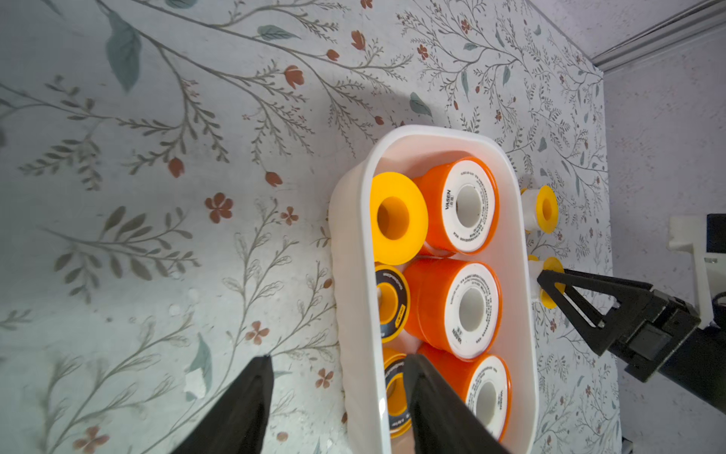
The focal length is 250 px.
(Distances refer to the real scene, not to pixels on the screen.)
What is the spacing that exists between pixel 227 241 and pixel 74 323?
78 millimetres

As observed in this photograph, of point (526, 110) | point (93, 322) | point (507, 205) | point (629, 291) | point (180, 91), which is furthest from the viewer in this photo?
point (526, 110)

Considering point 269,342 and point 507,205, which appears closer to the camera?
point 269,342

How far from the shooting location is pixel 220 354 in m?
0.152

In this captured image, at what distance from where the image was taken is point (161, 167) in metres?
0.138

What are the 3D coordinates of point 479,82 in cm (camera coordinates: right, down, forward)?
(13.9, -16.3, 31.5)

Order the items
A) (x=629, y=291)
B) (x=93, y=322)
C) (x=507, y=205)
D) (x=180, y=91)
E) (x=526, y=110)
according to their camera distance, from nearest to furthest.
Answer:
(x=93, y=322) < (x=180, y=91) < (x=507, y=205) < (x=629, y=291) < (x=526, y=110)

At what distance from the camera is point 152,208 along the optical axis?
5.32 inches

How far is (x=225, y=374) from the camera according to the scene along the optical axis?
0.504 feet

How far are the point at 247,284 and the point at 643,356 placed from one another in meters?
0.344

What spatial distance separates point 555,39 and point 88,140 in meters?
0.617

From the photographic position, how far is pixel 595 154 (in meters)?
0.529

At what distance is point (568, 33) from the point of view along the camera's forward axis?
0.522 metres

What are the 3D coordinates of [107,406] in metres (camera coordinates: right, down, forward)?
(-0.132, 0.087, 0.122)

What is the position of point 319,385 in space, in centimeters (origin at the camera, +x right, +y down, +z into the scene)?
(-3.3, 11.0, 18.7)

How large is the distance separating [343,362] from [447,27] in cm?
33.2

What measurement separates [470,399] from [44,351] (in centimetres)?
25.1

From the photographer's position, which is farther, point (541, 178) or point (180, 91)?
point (541, 178)

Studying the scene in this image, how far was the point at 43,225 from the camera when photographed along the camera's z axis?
11.1cm

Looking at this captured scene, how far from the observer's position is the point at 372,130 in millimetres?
222

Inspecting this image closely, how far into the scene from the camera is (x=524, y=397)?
22.9 cm

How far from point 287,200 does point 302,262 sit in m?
0.044
